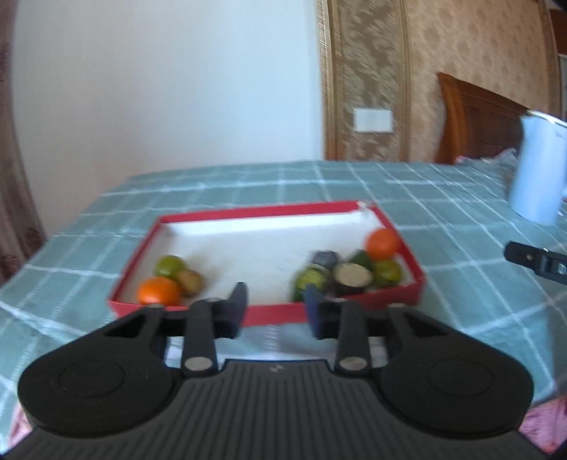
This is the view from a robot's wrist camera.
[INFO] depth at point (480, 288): 9.5 inches
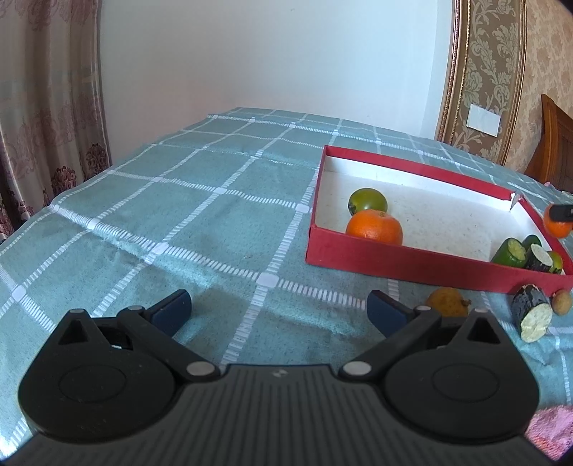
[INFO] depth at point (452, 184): 12.2 inches
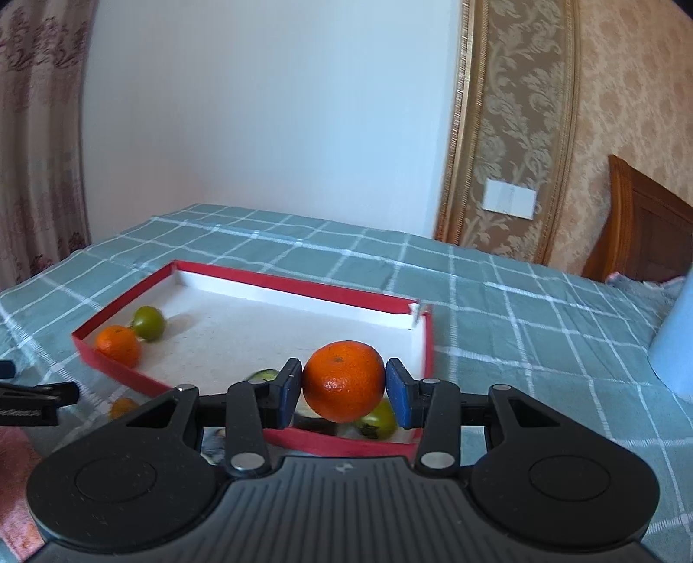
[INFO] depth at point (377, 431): 8.2 inches
